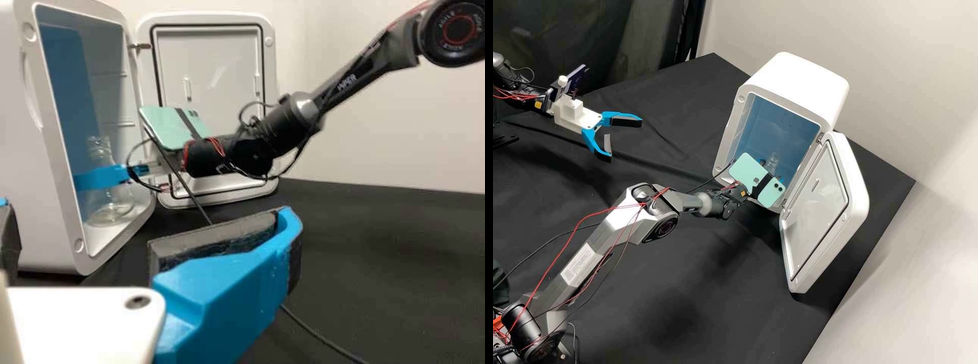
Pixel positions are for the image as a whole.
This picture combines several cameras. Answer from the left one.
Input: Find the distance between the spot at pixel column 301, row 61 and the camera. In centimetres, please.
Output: about 74.6 cm
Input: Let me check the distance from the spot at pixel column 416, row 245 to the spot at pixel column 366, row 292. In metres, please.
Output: about 0.154 m
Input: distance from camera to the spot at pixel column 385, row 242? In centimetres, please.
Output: about 52.8 cm
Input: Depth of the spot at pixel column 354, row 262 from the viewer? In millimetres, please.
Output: about 482 mm
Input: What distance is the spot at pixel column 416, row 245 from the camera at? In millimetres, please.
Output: about 519 mm
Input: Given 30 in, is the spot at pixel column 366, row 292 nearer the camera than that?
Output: yes
